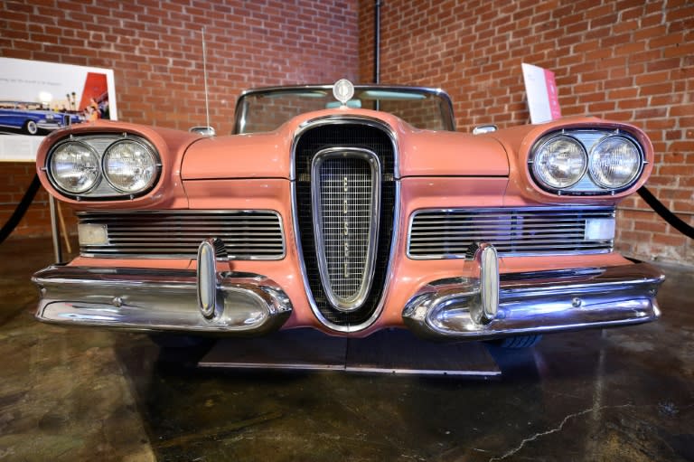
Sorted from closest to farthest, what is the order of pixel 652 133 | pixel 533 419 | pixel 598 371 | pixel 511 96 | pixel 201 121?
1. pixel 533 419
2. pixel 598 371
3. pixel 652 133
4. pixel 511 96
5. pixel 201 121

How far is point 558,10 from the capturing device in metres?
3.96

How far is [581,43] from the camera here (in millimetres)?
3809

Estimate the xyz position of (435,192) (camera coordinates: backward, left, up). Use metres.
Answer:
(-1.49, -0.33, 0.14)

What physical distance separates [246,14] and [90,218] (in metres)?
4.90

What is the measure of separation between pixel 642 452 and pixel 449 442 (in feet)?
1.94

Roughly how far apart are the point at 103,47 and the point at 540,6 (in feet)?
16.0

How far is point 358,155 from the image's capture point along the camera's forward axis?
56.6 inches

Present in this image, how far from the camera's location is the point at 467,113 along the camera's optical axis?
16.3 feet

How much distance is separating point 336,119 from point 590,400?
1421mm

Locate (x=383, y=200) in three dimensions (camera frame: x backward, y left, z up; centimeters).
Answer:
(-147, -13, 11)

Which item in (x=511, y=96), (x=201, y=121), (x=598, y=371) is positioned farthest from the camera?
(x=201, y=121)

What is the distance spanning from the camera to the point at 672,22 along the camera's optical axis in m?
3.25

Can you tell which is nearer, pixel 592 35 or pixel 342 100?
pixel 342 100

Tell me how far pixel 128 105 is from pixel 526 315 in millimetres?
5186

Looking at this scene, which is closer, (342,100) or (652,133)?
(342,100)

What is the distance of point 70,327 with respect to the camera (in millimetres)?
1401

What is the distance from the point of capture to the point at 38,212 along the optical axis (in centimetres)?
464

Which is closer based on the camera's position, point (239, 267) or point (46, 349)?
point (239, 267)

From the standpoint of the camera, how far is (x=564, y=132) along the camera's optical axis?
4.77 feet

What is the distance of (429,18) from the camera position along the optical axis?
5.30m

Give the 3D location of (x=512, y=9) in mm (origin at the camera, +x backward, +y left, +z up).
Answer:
(-4332, -1789, 2388)

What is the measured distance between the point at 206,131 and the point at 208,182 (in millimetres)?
1002
